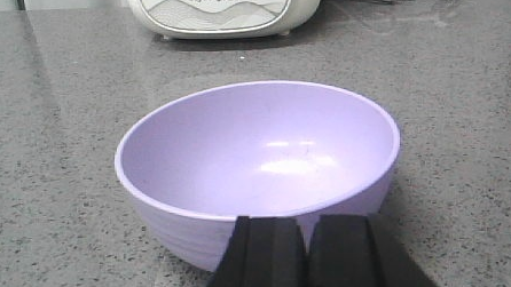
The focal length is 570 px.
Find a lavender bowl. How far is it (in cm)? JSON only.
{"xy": [265, 148], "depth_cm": 32.6}
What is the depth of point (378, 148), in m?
0.282
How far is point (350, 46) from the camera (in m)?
0.553
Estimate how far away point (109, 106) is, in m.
0.450
